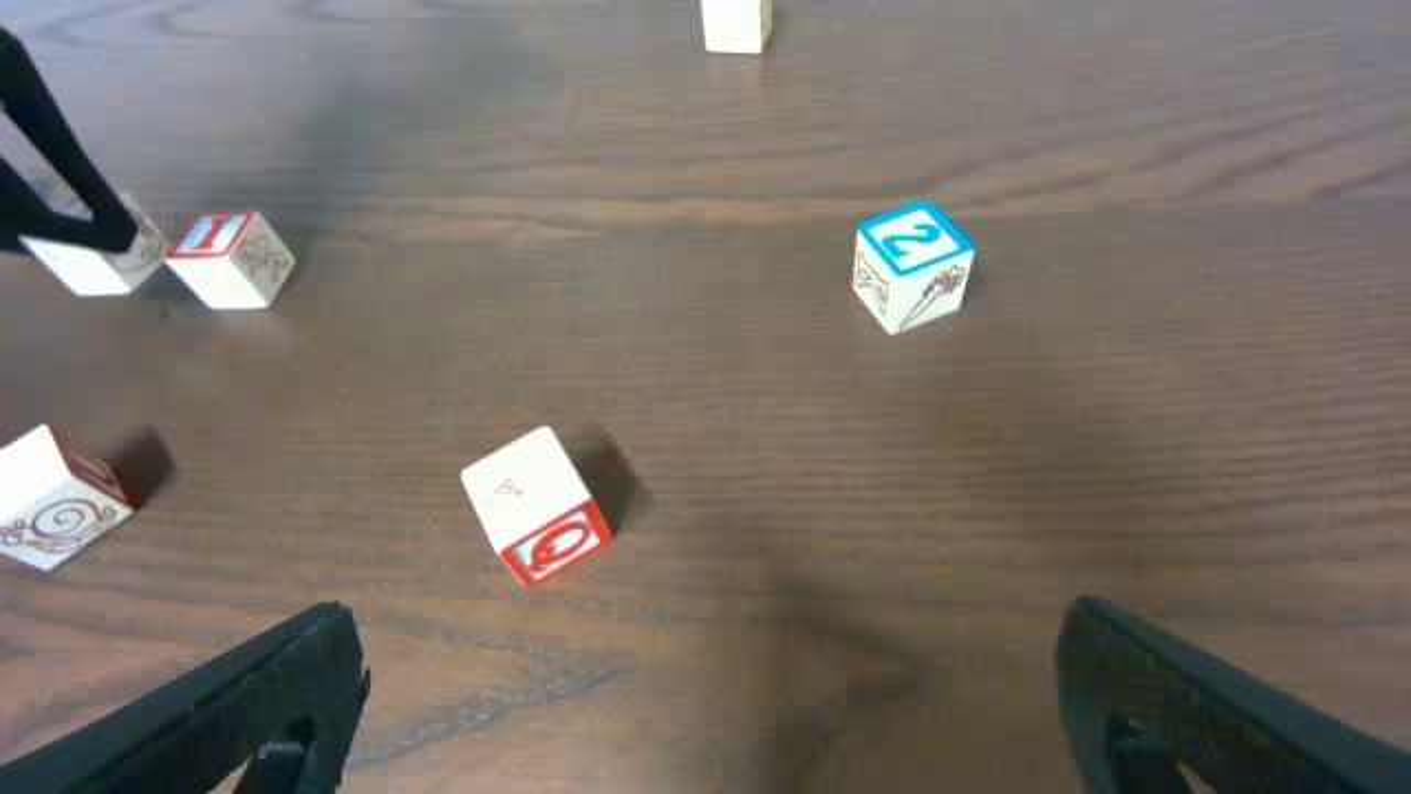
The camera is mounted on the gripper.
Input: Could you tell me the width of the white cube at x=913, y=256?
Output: 1.6 in
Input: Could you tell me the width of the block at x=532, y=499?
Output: 1.2 in
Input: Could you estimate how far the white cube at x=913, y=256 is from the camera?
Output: 9.4 in
